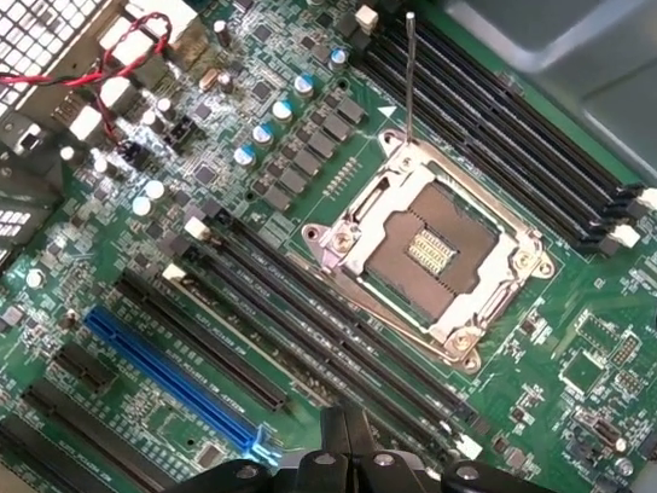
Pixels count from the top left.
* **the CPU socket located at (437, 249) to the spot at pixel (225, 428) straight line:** 12.2 cm
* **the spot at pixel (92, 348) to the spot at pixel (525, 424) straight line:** 20.1 cm
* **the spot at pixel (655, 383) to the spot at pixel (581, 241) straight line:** 7.8 cm
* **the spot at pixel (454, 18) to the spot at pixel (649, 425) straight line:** 21.2 cm
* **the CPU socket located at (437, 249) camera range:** 22.0 cm
